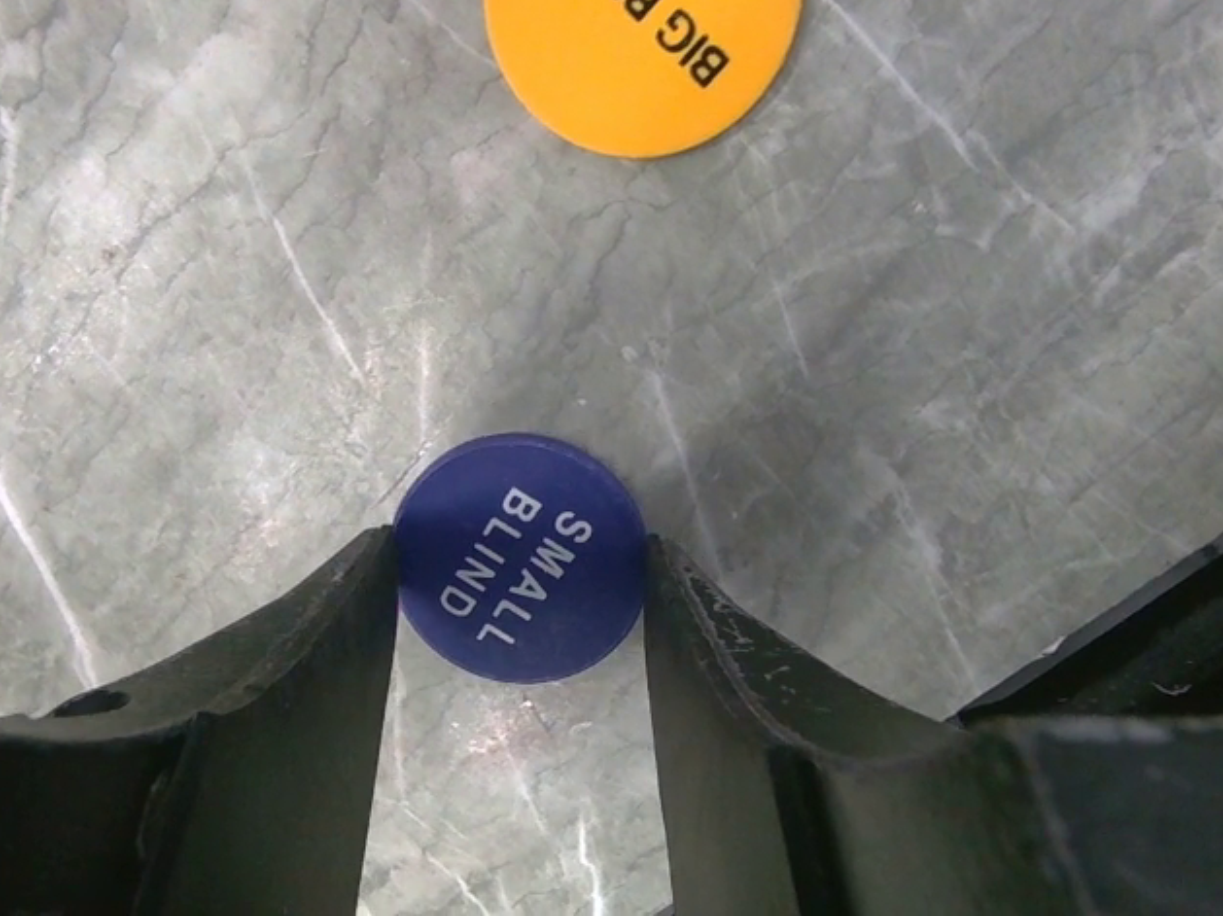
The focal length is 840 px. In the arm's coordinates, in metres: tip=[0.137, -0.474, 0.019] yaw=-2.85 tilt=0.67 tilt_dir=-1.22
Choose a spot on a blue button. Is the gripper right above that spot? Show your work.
Blue button: pixel (522, 555)
Spot straight below the gripper: (525, 552)
Offset right in the image: about -0.001 m
Offset up in the image: about 0.001 m
Image right, in the arm's axes = (cos(yaw), sin(yaw)) = (cos(-2.85), sin(-2.85)) = (-0.958, -0.287)
Image up, in the arm's axes = (-sin(yaw), cos(yaw)) = (0.287, -0.958)
Move = offset right * image right + offset up * image up = -0.001 * (-0.958, -0.287) + 0.001 * (0.287, -0.958) = (0.001, -0.001) m
Goal = tip + move = (0.137, -0.474) + (0.001, -0.001) = (0.138, -0.475) m
Length of the move = sqrt(0.001^2 + (-0.001)^2) = 0.001 m
Lined up (within 0.02 m)? 0.001 < 0.02, so yes
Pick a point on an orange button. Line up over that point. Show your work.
Orange button: pixel (644, 63)
Spot straight below the gripper: (525, 552)
Offset right in the image: about 0.019 m
Offset up in the image: about 0.080 m
Image right, in the arm's axes = (cos(yaw), sin(yaw)) = (cos(-2.85), sin(-2.85)) = (-0.958, -0.287)
Image up, in the arm's axes = (-sin(yaw), cos(yaw)) = (0.287, -0.958)
Move = offset right * image right + offset up * image up = 0.019 * (-0.958, -0.287) + 0.080 * (0.287, -0.958) = (0.005, -0.082) m
Goal = tip + move = (0.137, -0.474) + (0.005, -0.082) = (0.142, -0.556) m
Length of the move = sqrt(0.005^2 + (-0.082)^2) = 0.082 m
Lined up before moving (within 0.02 m)? 0.082 >= 0.02, so no
